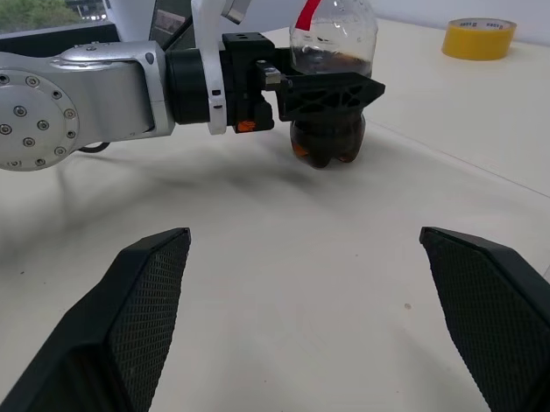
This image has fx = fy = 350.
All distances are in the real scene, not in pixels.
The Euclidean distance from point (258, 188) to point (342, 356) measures 14.4 cm.
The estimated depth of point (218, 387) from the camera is 15.3 cm.
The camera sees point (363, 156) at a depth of 30.3 cm.
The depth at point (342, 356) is 16.5 cm.
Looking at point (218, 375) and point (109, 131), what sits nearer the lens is point (218, 375).
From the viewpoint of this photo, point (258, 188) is 27.1 cm away.
